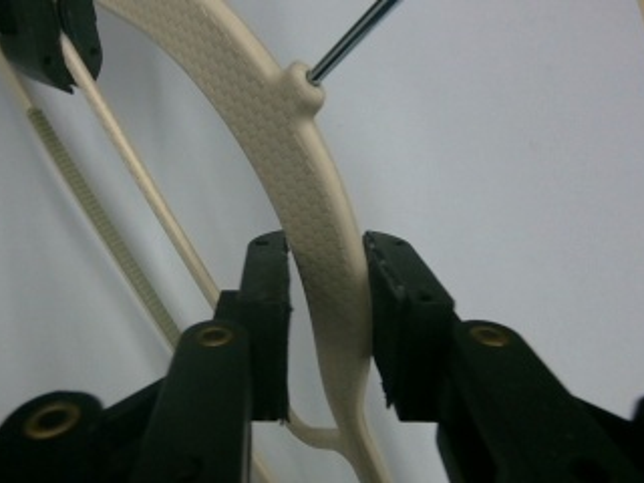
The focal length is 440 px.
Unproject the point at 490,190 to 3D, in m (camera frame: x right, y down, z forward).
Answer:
(0.096, -0.030, 0.260)

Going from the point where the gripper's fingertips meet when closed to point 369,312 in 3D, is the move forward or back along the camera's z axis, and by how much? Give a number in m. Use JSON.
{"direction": "back", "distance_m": 0.019}

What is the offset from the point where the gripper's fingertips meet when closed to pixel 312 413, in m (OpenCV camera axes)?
(-0.004, 0.071, 0.084)

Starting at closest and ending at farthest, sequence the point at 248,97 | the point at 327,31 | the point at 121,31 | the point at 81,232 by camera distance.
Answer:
the point at 248,97, the point at 81,232, the point at 121,31, the point at 327,31

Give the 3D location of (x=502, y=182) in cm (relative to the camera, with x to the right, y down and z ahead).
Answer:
(10.5, -3.5, 26.4)

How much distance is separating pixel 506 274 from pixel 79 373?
218mm

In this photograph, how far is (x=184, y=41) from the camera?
0.079 meters

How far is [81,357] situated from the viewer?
0.169 metres

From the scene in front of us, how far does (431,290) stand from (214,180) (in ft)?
0.477

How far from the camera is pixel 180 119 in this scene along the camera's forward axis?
203mm

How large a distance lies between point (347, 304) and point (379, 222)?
14.1 cm

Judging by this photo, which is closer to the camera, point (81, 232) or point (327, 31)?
point (81, 232)

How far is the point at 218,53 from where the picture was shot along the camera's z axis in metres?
0.078

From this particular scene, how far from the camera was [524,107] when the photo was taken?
28.4 centimetres

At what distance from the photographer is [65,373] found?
16.6cm

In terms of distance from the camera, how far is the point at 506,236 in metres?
0.257

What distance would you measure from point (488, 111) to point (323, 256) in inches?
8.79

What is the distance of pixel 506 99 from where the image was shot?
0.919ft

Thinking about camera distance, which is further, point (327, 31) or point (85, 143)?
point (327, 31)

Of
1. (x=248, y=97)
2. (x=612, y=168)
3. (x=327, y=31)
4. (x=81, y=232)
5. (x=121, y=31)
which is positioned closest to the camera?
(x=248, y=97)

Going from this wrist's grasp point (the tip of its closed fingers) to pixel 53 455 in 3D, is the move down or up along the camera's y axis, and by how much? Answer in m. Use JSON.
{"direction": "down", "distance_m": 0.019}

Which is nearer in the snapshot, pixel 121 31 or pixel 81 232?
pixel 81 232

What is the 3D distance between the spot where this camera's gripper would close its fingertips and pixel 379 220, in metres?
0.122

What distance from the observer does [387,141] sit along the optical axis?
242 mm

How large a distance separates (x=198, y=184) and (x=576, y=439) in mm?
178

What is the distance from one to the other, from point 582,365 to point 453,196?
0.393 feet

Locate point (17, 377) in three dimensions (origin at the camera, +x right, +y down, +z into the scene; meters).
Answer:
(-0.118, 0.053, 0.159)
